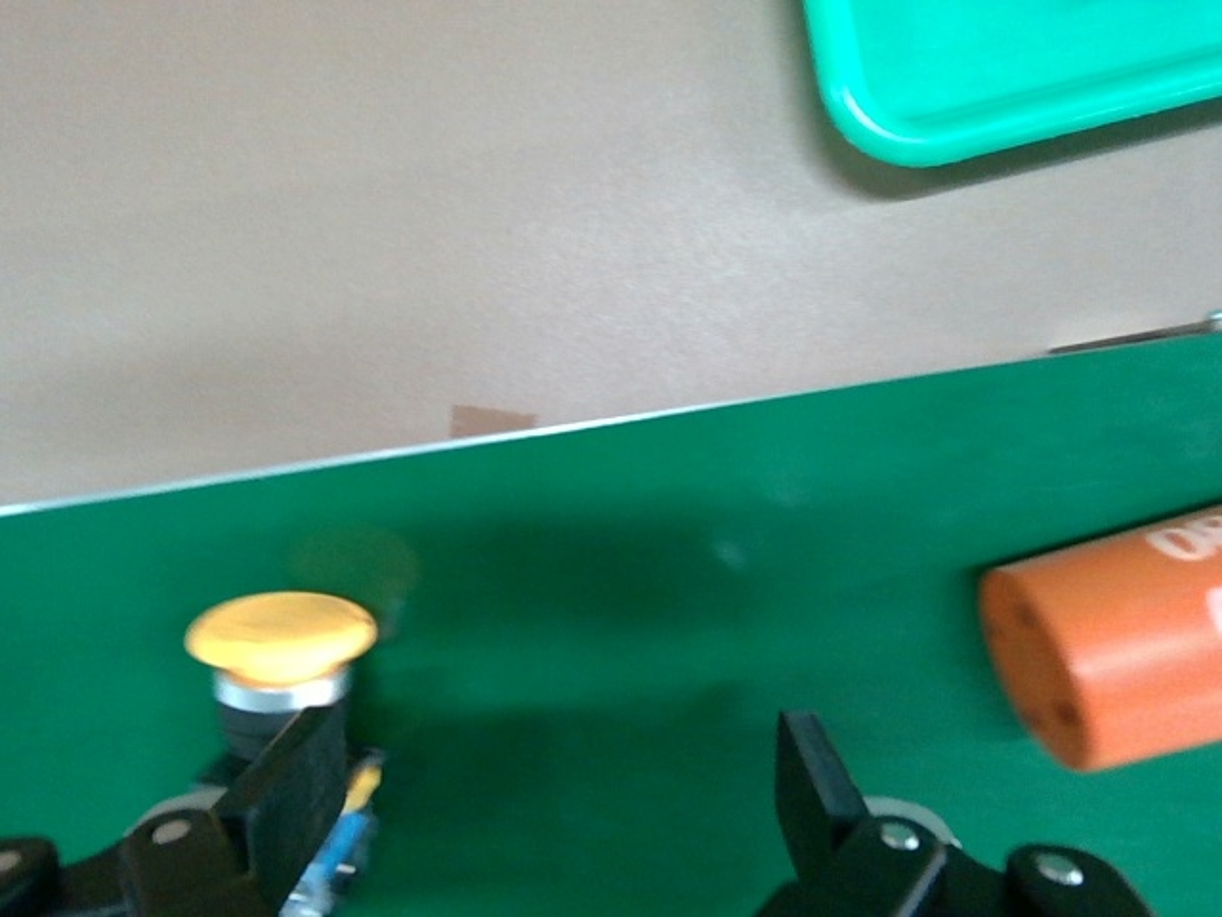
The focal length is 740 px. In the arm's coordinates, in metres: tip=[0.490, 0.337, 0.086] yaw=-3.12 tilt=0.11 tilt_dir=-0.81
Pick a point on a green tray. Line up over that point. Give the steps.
Green tray: at (604, 600)
Where the gripper would land: (577, 698)
Offset right in the picture ≈ 0.007 m
Offset up in the picture ≈ 0.024 m
Picture right, in the arm's axes = (cos(yaw), sin(yaw)) = (cos(-3.12), sin(-3.12)) = (-1.000, -0.022)
Picture up, in the arm's axes = (-sin(yaw), cos(yaw)) = (0.022, -1.000)
Move = offset right * picture right + offset up * picture up = 0.007 * (-1.000, -0.022) + 0.024 * (0.022, -1.000) = (-0.006, -0.024) m
Target = tip + move = (0.490, 0.337) + (-0.006, -0.024) = (0.484, 0.313) m
Distance to move = sqrt((-0.006)^2 + (-0.024)^2) = 0.025 m
Lined up already (within 0.02 m)? 0.025 >= 0.02, so no
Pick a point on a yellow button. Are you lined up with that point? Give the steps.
Yellow button: at (273, 639)
Where the gripper would land: (577, 698)
Offset right in the picture ≈ -0.073 m
Offset up in the picture ≈ 0.018 m
Picture right, in the arm's axes = (cos(yaw), sin(yaw)) = (cos(-3.12), sin(-3.12)) = (-1.000, -0.022)
Picture up, in the arm's axes = (-sin(yaw), cos(yaw)) = (0.022, -1.000)
Move = offset right * picture right + offset up * picture up = -0.073 * (-1.000, -0.022) + 0.018 * (0.022, -1.000) = (0.073, -0.016) m
Target = tip + move = (0.490, 0.337) + (0.073, -0.016) = (0.563, 0.321) m
Distance to move = sqrt(0.073^2 + (-0.016)^2) = 0.075 m
Lined up (within 0.02 m)? 0.075 >= 0.02, so no
